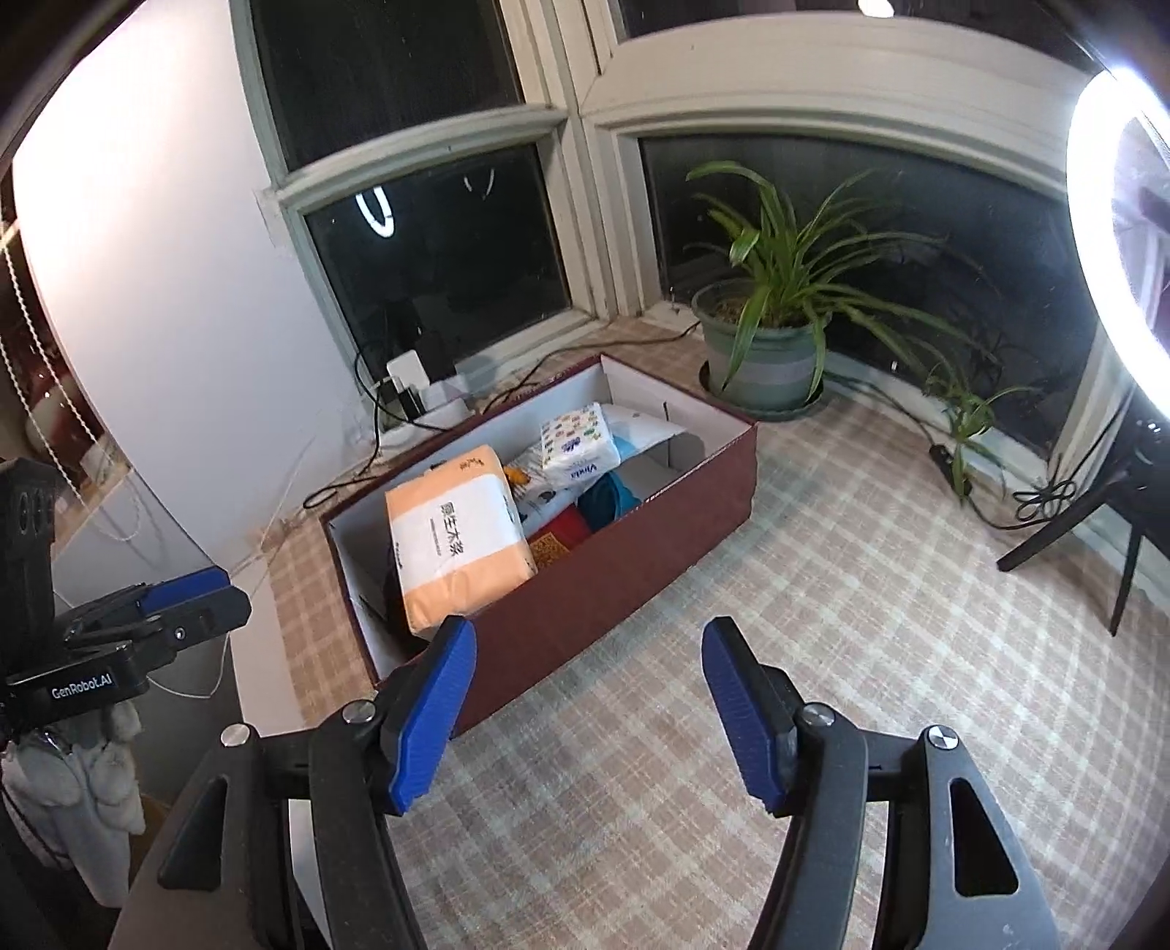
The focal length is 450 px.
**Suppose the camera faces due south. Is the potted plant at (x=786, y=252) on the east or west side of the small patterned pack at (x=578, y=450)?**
west

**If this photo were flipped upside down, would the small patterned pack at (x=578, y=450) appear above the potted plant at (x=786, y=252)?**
yes

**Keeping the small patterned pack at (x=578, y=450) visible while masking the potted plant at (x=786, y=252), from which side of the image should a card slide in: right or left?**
right

